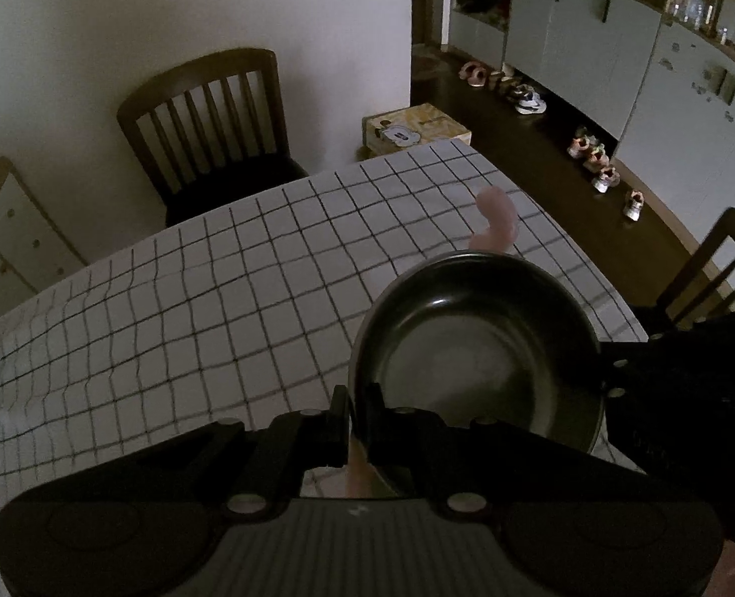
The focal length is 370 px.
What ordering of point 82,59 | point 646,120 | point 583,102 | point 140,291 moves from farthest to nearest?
point 583,102, point 646,120, point 82,59, point 140,291

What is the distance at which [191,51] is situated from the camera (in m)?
0.77

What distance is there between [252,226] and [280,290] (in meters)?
0.11

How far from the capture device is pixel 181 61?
0.78 metres

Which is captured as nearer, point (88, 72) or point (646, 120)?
point (88, 72)

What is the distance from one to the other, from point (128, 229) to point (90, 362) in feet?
3.11

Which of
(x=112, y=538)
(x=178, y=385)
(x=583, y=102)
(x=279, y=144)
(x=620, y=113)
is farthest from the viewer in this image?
(x=583, y=102)

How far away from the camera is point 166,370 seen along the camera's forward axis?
363mm

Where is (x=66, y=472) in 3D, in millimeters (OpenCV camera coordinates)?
(-344, 200, 291)

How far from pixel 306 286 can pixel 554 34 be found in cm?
225.3

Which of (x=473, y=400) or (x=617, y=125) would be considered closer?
(x=473, y=400)

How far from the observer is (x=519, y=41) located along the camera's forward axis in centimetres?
186.4

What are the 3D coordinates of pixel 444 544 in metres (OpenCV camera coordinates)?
(0.012, 0.038, 0.049)

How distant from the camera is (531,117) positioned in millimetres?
1997

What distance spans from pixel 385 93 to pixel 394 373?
1.24 meters

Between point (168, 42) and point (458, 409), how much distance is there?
3.528 ft

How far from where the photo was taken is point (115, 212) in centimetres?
103.3

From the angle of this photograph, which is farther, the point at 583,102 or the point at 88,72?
the point at 583,102

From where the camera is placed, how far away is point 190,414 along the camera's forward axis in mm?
337

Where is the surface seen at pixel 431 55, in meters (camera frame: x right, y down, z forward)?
(0.518, -1.920, 2.496)

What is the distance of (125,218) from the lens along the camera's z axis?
3.508 feet

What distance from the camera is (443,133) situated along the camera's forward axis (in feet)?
3.80

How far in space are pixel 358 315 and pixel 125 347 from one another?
0.28 metres
